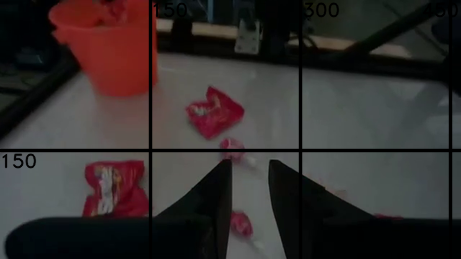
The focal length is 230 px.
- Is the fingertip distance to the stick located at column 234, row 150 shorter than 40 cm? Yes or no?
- Yes.
